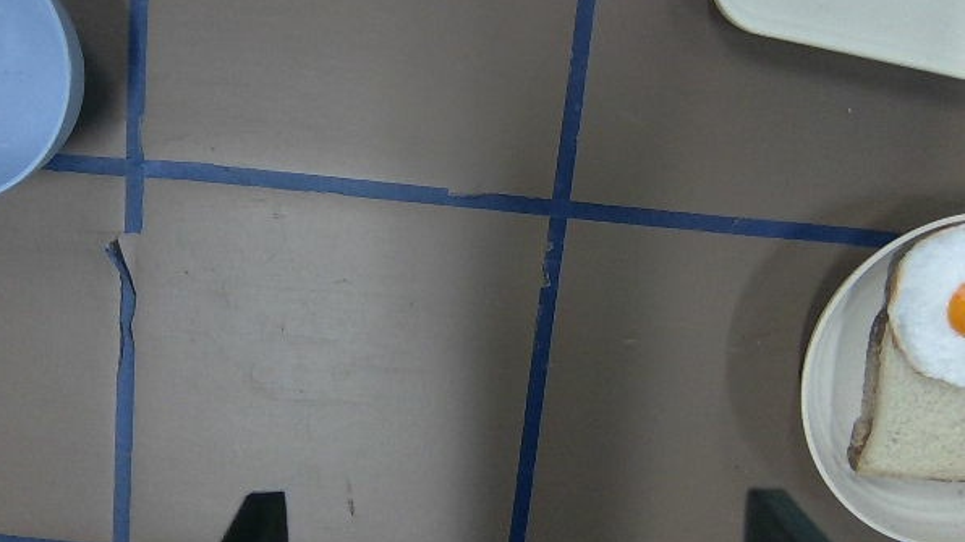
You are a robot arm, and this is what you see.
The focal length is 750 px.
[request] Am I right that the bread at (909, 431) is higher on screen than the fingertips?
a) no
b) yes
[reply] b)
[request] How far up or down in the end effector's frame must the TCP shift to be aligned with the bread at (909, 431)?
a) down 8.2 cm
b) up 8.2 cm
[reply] a)
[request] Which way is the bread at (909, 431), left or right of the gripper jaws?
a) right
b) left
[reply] a)
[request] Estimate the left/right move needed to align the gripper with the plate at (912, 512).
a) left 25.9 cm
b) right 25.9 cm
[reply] b)
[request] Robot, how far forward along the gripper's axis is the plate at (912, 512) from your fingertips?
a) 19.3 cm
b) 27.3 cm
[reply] b)
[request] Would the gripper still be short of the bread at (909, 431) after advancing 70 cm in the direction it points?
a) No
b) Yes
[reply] a)
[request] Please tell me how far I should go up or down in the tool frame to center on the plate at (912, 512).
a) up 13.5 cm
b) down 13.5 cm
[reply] b)
